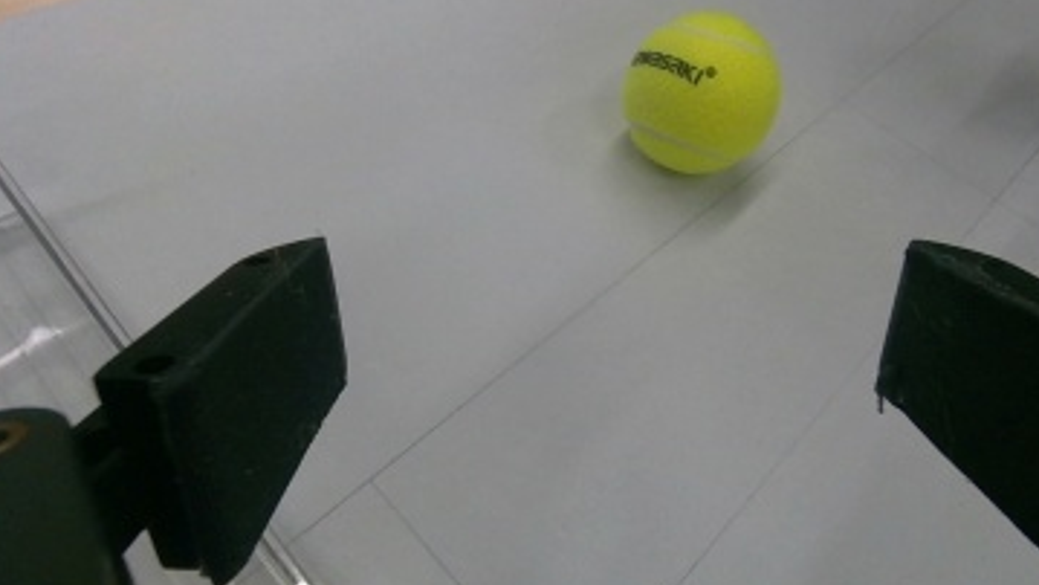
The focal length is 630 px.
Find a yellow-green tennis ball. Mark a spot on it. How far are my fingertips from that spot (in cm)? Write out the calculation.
Where the fingertips would meet: pixel (600, 297), depth ≈ 10.8 cm
Yellow-green tennis ball: pixel (701, 82), depth ≈ 24.4 cm
Ahead = object depth - fingertip depth = 24.4 - 10.8 = 13.6 cm
Right of the fingertips ≈ 4.5 cm
Down from the fingertips ≈ -9.0 cm
Distance = sqrt(ahead^2 + right^2 + down^2) = sqrt(13.6^2 + 4.5^2 + (-9.0)^2) = 16.9 cm
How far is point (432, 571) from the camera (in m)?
0.190
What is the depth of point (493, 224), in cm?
26.5
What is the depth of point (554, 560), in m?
0.196
